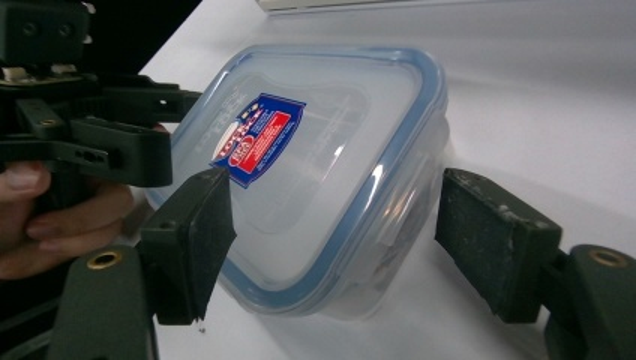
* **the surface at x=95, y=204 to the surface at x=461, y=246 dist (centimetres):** 19.1
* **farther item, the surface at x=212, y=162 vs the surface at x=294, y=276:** surface at x=212, y=162
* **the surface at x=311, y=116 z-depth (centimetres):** 11.3
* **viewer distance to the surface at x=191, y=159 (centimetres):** 14.1
